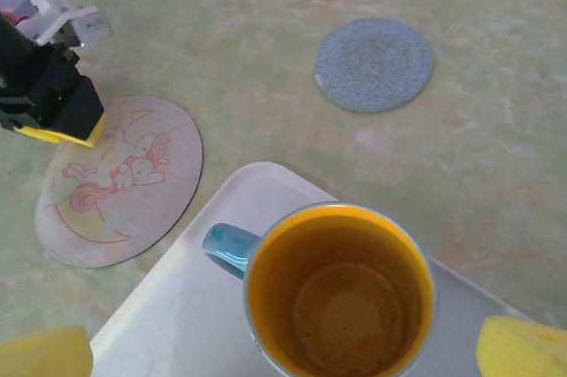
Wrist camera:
> Suppose you trimmed away the right half of the picture. Would most of the grey-blue coaster seen at column 375, row 62 remain?
A) yes B) no
B)
> If the camera pans steadily, which direction, right or left, keeps the grey-blue coaster seen at column 375, row 62 in view the longest?
A) left B) right
B)
